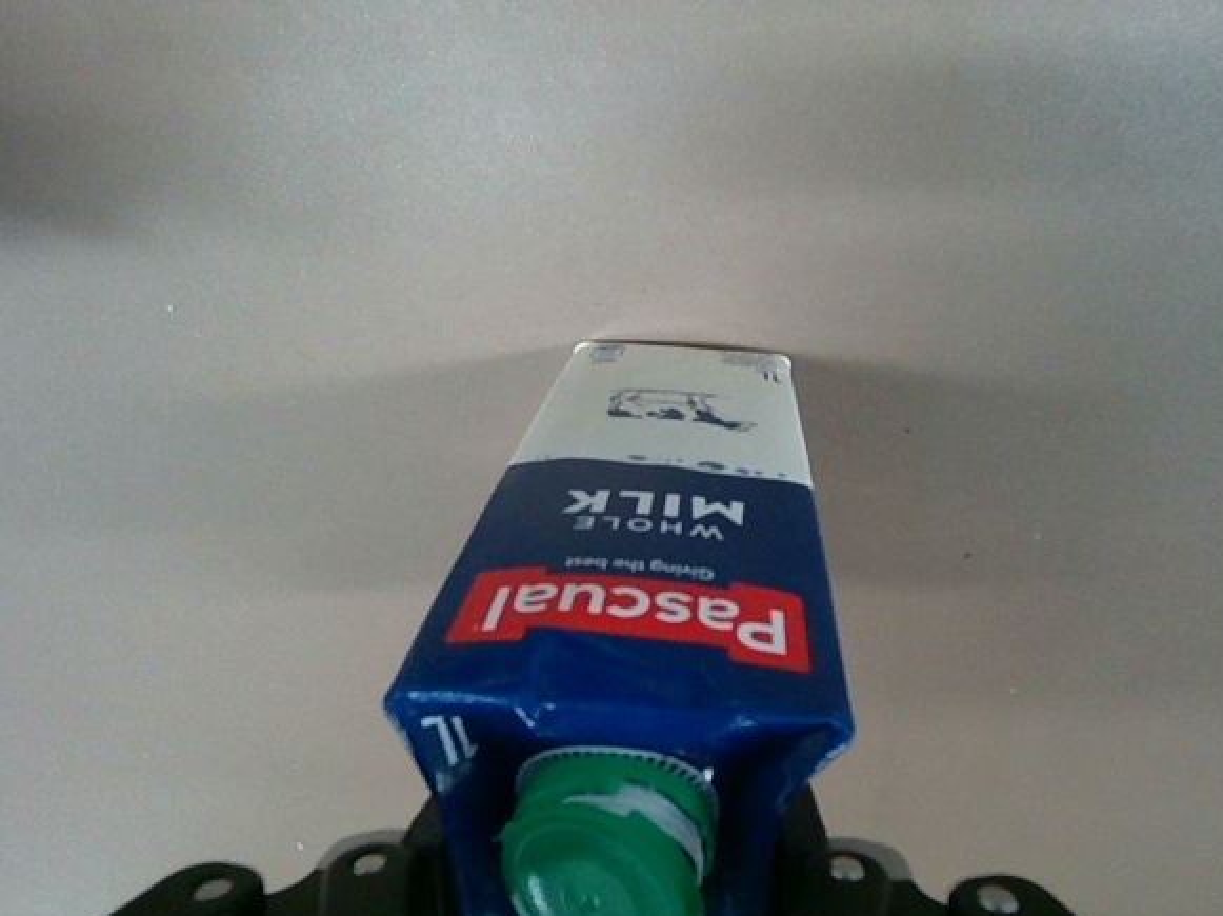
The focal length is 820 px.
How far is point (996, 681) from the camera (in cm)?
34.0
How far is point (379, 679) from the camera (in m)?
0.354
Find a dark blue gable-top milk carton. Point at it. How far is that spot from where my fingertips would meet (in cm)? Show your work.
Where the fingertips would meet: at (629, 823), depth ≈ 16.4 cm
Dark blue gable-top milk carton: at (615, 700), depth ≈ 11.2 cm
Ahead = object depth − fingertip depth = 11.2 − 16.4 = -5.2 cm
Right of the fingertips ≈ 0.1 cm
Down from the fingertips ≈ -3.7 cm
Total distance = √(ahead² + right² + down²) = √((-5.2)² + 0.1² + (-3.7)²) = 6.4 cm
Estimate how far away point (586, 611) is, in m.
0.129
